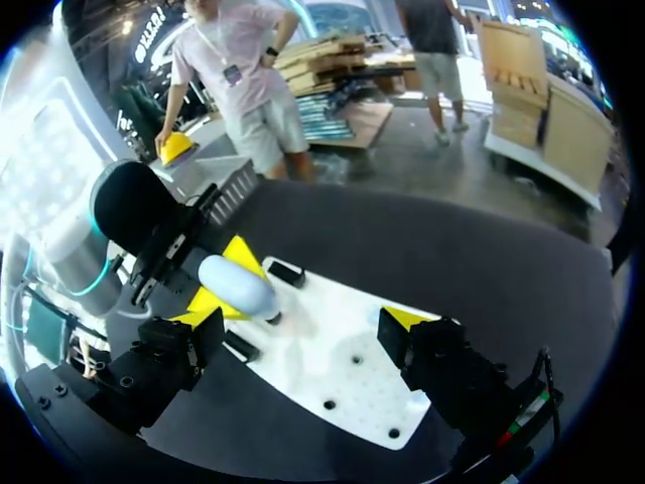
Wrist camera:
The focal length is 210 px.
Input: Based on this photo, what's the distance between the spot at pixel (432, 314) and the spot at pixel (376, 212)? Report lengths in centimetres.
Output: 18.2
Input: Looking at this photo, what's the depth of the spot at pixel (149, 230)? Report lengths in centimetres.
Output: 15.5
Input: Camera-to-spot at pixel (204, 357) range? Report lengths in centimetres.
Output: 7.6
